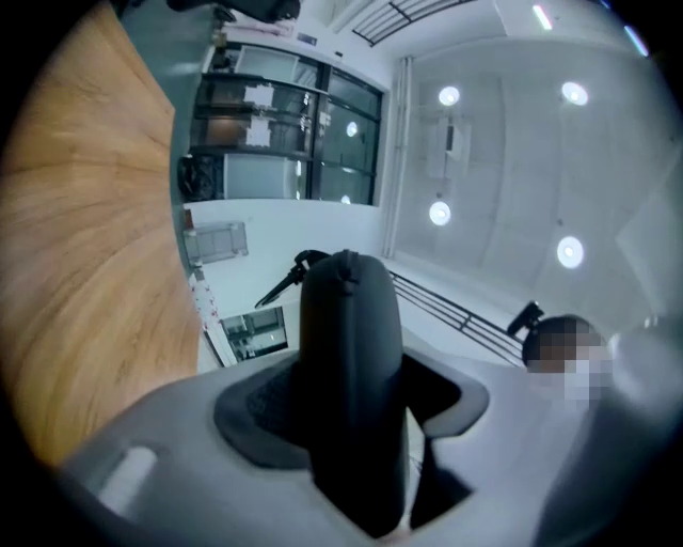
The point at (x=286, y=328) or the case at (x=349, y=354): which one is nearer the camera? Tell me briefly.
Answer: Pretty sure it's the case at (x=349, y=354).
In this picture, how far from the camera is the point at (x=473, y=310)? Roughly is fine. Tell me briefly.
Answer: I'd estimate 7 feet.
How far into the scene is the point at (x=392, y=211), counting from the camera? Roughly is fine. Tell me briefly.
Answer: Around 14 feet.
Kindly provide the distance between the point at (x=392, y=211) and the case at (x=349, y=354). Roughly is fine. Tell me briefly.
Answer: That's roughly 15 feet.
